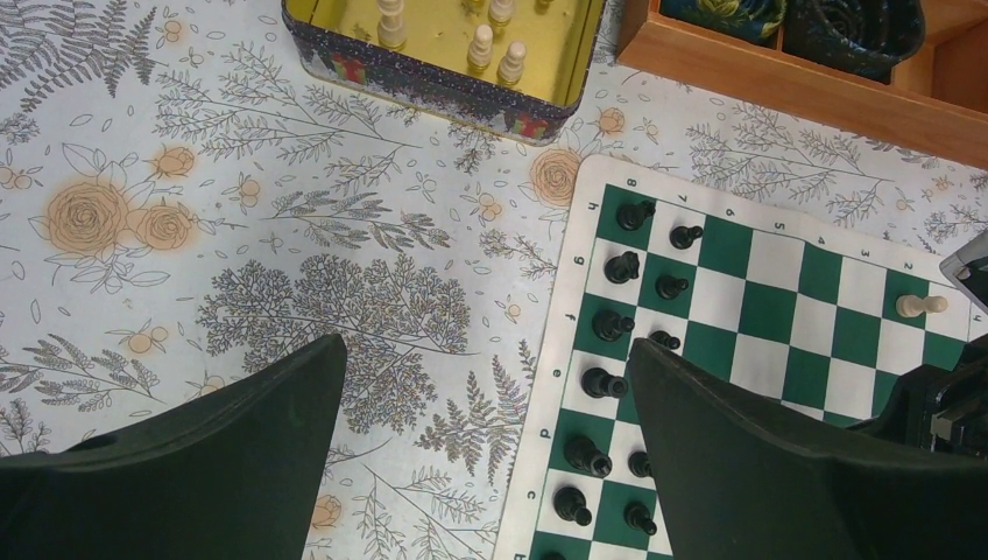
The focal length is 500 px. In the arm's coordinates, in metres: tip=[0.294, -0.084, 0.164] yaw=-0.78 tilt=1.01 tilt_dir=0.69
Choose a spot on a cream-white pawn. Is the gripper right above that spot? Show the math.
Cream-white pawn: at (914, 306)
Where the gripper would land: (449, 350)
Offset right in the image ≈ 0.325 m
Offset up in the image ≈ 0.031 m
Image right, in the arm's axes = (cos(yaw), sin(yaw)) = (cos(-0.78), sin(-0.78)) = (0.711, -0.703)
Image up, in the arm's axes = (-sin(yaw), cos(yaw)) = (0.703, 0.711)
Move = offset right · image right + offset up · image up = 0.325 · (0.711, -0.703) + 0.031 · (0.703, 0.711) = (0.253, -0.206) m
Target = tip + move = (0.294, -0.084) + (0.253, -0.206) = (0.547, -0.290) m
Length of the move = √(0.253² + (-0.206)²) = 0.326 m
Lined up (within 0.02 m)? 0.326 ≥ 0.02, so no
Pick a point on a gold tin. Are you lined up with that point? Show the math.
Gold tin: at (420, 75)
Where the gripper would land: (449, 350)
Offset right in the image ≈ -0.023 m
Offset up in the image ≈ 0.151 m
Image right, in the arm's axes = (cos(yaw), sin(yaw)) = (cos(-0.78), sin(-0.78)) = (0.711, -0.703)
Image up, in the arm's axes = (-sin(yaw), cos(yaw)) = (0.703, 0.711)
Move = offset right · image right + offset up · image up = -0.023 · (0.711, -0.703) + 0.151 · (0.703, 0.711) = (0.090, 0.124) m
Target = tip + move = (0.294, -0.084) + (0.090, 0.124) = (0.384, 0.040) m
Length of the move = √(0.090² + 0.124²) = 0.153 m
Lined up (within 0.02 m)? 0.153 ≥ 0.02, so no
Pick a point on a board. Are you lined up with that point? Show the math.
Board: at (783, 320)
Where the gripper would land: (449, 350)
Offset right in the image ≈ 0.228 m
Offset up in the image ≈ 0.021 m
Image right, in the arm's axes = (cos(yaw), sin(yaw)) = (cos(-0.78), sin(-0.78)) = (0.711, -0.703)
Image up, in the arm's axes = (-sin(yaw), cos(yaw)) = (0.703, 0.711)
Move = offset right · image right + offset up · image up = 0.228 · (0.711, -0.703) + 0.021 · (0.703, 0.711) = (0.177, -0.145) m
Target = tip + move = (0.294, -0.084) + (0.177, -0.145) = (0.471, -0.229) m
Length of the move = √(0.177² + (-0.145)²) = 0.229 m
Lined up (within 0.02 m)? 0.229 ≥ 0.02, so no
